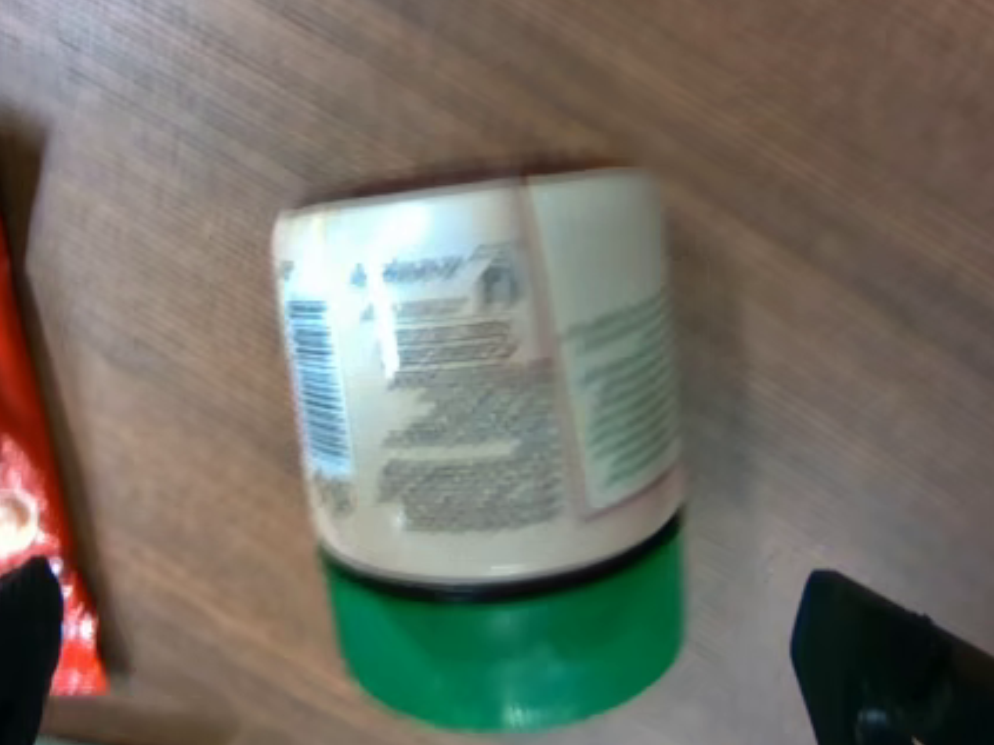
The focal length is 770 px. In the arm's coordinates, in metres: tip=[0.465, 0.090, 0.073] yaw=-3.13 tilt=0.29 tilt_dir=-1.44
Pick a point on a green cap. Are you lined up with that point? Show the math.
Green cap: at (485, 666)
Spot straight below the gripper: (432, 537)
Error right in the image ≈ 0.009 m
Error up in the image ≈ -0.022 m
Image right, in the arm's axes = (cos(yaw), sin(yaw)) = (cos(-3.13), sin(-3.13)) = (-1.000, -0.012)
Image up, in the arm's axes = (-sin(yaw), cos(yaw)) = (0.012, -1.000)
Move = error right · image right + error up · image up = 0.009 · (-1.000, -0.012) + (-0.022) · (0.012, -1.000) = (-0.009, 0.022) m
New position = tip + move = (0.465, 0.090) + (-0.009, 0.022) = (0.456, 0.112) m
Distance to move = √((-0.009)² + 0.022²) = 0.024 m
Lined up (within 0.02 m)? 0.024 ≥ 0.02, so no
